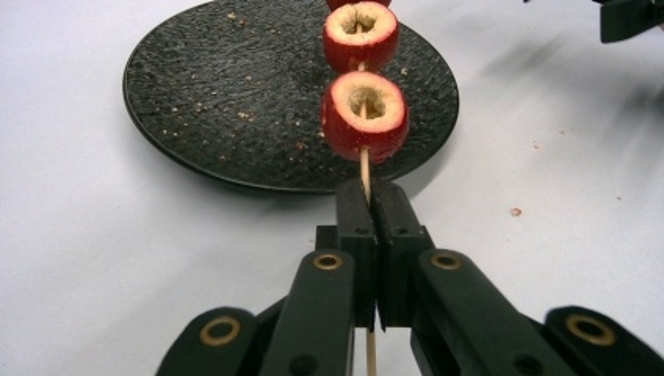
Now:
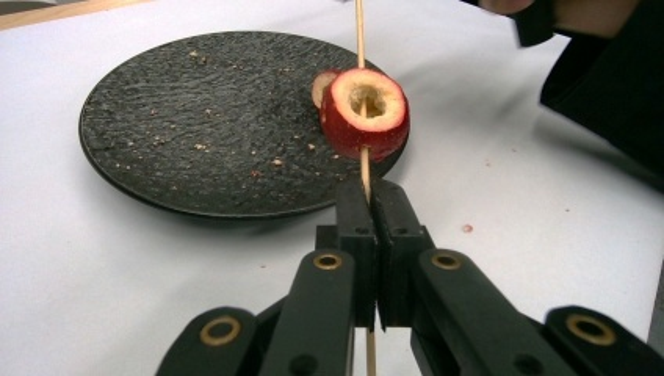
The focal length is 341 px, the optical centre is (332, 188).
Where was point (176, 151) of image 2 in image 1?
[219, 118]
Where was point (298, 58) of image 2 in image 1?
hidden
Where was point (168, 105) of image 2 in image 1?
[208, 70]
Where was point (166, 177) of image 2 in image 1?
[213, 146]
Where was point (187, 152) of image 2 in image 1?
[230, 121]
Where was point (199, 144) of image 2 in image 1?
[242, 113]
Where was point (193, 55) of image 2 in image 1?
[230, 18]
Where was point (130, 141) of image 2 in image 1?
[174, 107]
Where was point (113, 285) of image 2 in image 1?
[164, 253]
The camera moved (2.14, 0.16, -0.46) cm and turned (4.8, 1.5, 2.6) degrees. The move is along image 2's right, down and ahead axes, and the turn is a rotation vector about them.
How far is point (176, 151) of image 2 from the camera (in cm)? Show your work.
In image 1: (219, 118)
Lens distortion: small
With the camera's turn undone = (219, 118) rotated by (-4.8, -1.5, -2.6) degrees = (208, 152)
Disparity in x = 208 − 176 = 32 px
Pixels from centre = 208 − 332 = -124 px
Depth = (focal length × move right − pixels from centre × move ahead) / disparity = (341 × 2.14 − (-124) × (-0.46)) / 32 = (729.74 − 57.04) / 32 = 672.7 / 32 = 21.0 cm
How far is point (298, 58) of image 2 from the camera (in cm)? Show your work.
In image 1: hidden, so can't triangulate
Depth ≈ 28.9 cm
